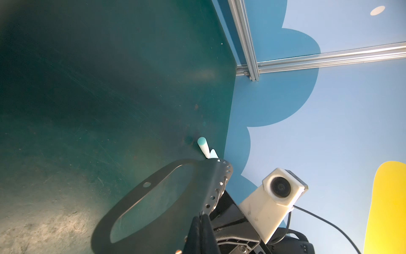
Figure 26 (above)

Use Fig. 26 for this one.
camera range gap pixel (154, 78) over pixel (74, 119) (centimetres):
9.4
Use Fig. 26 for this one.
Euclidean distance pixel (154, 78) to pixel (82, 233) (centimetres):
24.4
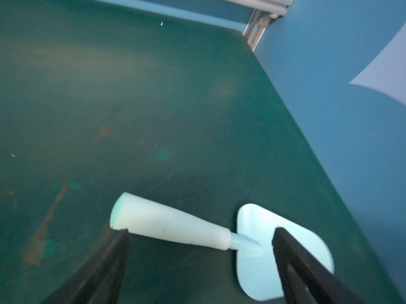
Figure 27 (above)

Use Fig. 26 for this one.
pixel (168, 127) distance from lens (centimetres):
30.9
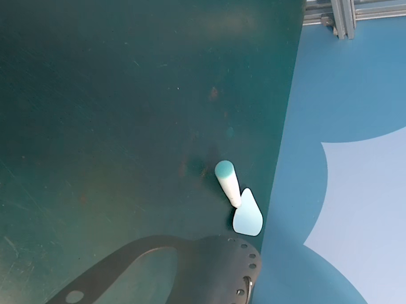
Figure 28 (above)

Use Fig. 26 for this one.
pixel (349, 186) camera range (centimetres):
49.7
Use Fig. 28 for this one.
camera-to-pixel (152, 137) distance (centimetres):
30.4
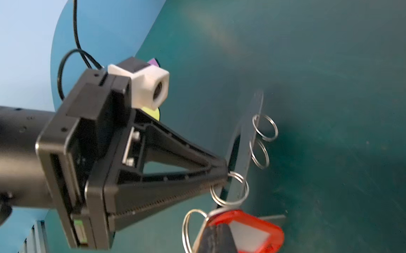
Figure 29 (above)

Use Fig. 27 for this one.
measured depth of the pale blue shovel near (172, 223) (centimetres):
14.4
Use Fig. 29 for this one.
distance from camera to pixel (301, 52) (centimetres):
24.2
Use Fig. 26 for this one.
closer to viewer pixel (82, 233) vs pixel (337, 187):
pixel (82, 233)
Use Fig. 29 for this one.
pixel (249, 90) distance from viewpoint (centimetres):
27.7
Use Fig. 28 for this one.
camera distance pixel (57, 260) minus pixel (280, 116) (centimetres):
-38.9
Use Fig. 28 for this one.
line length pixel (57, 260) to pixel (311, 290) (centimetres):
55.4
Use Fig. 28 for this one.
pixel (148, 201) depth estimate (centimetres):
30.7
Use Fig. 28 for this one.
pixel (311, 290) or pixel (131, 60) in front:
pixel (131, 60)
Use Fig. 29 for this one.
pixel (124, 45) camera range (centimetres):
69.4
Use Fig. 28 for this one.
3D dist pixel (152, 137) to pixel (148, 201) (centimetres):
6.1
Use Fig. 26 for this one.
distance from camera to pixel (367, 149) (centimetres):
48.6
